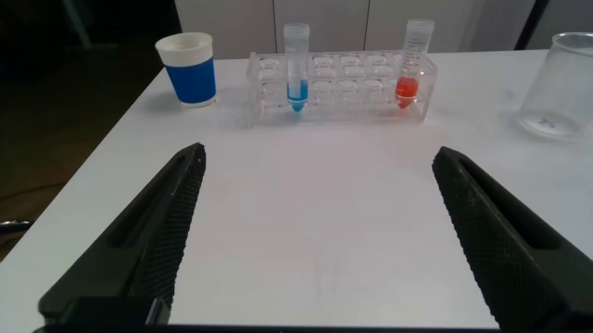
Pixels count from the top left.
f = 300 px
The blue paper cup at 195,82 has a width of 2.6 in.
